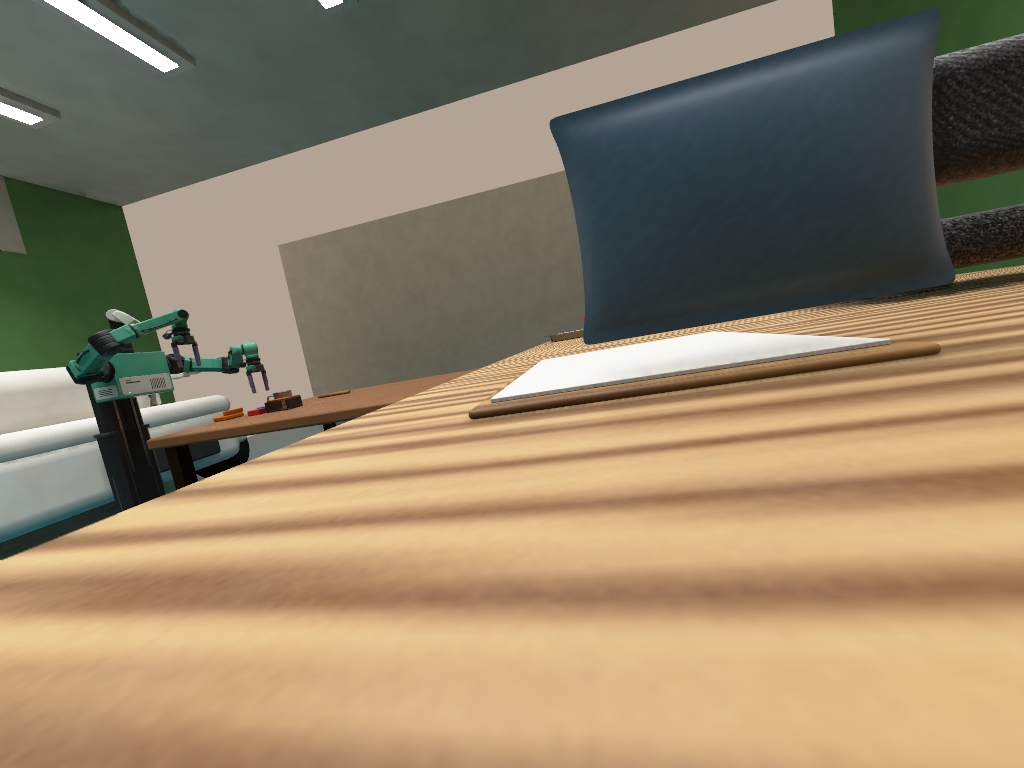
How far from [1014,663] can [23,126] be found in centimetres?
714.8

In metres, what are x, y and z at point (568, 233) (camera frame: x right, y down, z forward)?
(1.170, -3.116, 8.259)

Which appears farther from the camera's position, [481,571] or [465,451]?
[465,451]

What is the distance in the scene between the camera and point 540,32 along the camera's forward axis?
4150 mm

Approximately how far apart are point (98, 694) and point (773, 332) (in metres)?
0.684

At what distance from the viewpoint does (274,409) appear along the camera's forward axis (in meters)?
2.103

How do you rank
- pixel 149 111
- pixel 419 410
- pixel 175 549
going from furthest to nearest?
pixel 149 111 > pixel 419 410 > pixel 175 549

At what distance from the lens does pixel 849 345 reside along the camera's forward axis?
0.890ft

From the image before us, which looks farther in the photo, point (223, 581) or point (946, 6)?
point (946, 6)

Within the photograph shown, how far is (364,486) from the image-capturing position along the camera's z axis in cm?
18.9

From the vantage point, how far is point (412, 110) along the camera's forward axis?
16.650 feet

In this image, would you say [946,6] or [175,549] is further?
[946,6]

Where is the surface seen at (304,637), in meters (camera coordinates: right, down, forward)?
(-0.045, 0.055, 0.087)

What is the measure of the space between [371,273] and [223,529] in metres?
9.874

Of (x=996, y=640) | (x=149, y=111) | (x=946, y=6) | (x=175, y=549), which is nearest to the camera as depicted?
(x=996, y=640)

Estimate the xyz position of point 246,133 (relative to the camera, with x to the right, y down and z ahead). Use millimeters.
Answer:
(-3287, -3102, 4939)

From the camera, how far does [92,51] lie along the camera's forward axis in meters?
3.448

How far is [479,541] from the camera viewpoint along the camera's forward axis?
11.6cm

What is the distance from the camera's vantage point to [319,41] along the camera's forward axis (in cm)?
376.7

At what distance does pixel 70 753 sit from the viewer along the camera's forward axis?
0.223 feet

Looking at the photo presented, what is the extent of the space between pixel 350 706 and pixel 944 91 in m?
1.015

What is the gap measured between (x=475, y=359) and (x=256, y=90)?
18.802 ft

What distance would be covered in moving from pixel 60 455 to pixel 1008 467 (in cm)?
465.8
